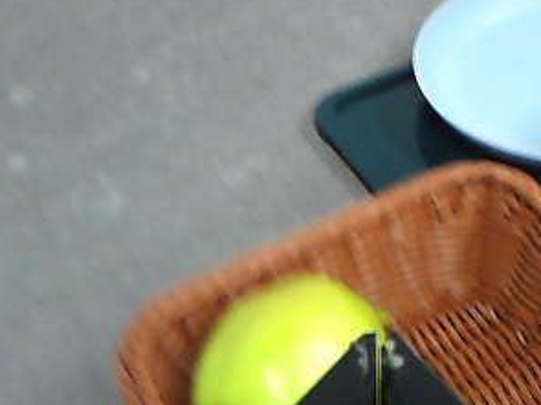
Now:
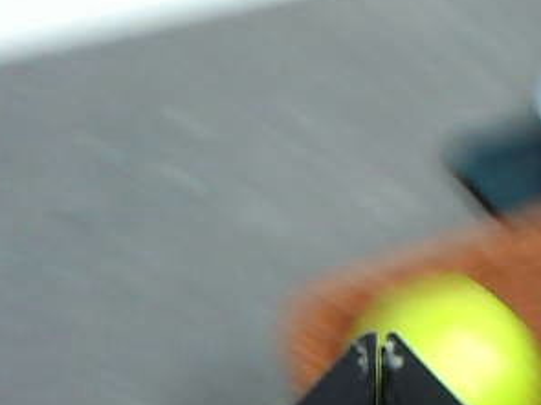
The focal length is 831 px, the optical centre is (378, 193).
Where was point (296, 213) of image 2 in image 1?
[151, 194]
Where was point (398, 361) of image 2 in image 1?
on the gripper
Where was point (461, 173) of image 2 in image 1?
[324, 129]
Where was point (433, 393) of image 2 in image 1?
on the gripper
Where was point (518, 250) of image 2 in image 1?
[377, 232]
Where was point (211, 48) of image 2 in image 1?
[44, 2]
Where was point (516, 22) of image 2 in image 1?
out of view
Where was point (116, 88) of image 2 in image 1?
out of view
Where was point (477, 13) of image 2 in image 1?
out of view
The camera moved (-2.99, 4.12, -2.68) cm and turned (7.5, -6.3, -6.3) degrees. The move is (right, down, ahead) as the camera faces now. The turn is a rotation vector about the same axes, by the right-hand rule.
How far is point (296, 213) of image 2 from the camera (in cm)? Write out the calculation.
In image 1: (151, 194)
Lens distortion: small
Corrected for the turn = (151, 194) rotated by (-7.5, 6.3, 6.3) degrees = (241, 282)
Shift in y = 282 − 213 = 69 px
Pixels from centre = 282 − 193 = 89 px
Depth = (focal length × move down − pixels from centre × move ahead) ÷ shift = (831 × 4.12 − 89 × (-2.68)) ÷ 69 = (3423.72 − (-238.52)) ÷ 69 = 3662.24 ÷ 69 = 53.1 cm
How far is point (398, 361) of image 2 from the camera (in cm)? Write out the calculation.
In image 1: it moves with the camera, so can't triangulate
Depth by eye ≈ 11.9 cm
